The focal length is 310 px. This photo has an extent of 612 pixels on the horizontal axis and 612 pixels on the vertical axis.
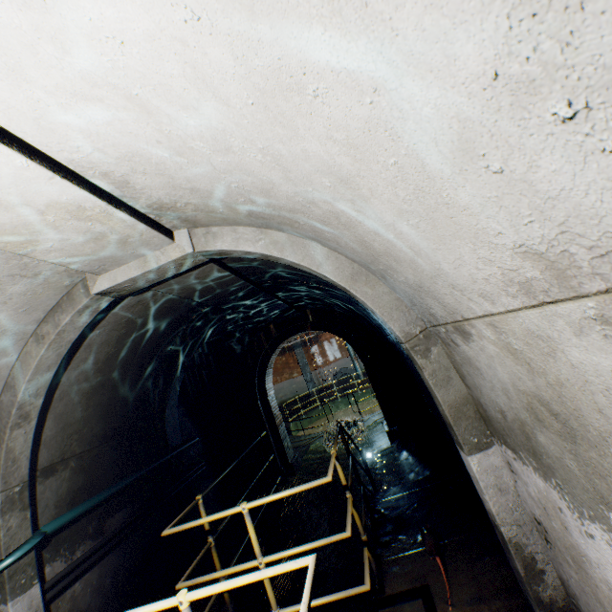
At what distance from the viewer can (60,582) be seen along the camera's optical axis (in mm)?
3193

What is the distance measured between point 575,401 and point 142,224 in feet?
8.98

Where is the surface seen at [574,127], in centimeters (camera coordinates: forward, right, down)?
(52, 45, -30)

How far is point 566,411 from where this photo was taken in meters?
1.16

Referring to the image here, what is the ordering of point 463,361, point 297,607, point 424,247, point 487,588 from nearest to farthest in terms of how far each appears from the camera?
point 424,247 < point 463,361 < point 487,588 < point 297,607

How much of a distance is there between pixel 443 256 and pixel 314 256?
4.77ft

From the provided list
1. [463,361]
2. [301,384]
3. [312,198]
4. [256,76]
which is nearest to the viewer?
[256,76]

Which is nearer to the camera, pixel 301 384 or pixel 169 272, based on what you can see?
pixel 169 272

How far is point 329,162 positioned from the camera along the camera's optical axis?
1.25 m

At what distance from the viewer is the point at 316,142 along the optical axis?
3.82 feet

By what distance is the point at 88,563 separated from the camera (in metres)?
3.49

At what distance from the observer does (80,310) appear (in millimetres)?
2969

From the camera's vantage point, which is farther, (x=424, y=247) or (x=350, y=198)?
(x=350, y=198)

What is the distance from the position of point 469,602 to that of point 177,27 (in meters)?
4.07

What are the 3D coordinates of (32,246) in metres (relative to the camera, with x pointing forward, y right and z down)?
(2.16, -1.93, -0.42)

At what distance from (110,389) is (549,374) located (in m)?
4.97

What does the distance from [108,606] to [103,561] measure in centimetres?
47

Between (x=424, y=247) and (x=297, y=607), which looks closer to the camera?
(x=424, y=247)

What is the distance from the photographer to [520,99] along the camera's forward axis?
546mm

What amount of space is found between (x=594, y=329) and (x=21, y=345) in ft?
13.5

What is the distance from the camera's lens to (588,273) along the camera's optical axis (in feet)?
2.34

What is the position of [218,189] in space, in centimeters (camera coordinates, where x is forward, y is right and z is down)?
(207, -59, -79)

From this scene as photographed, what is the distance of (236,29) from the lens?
0.83 metres
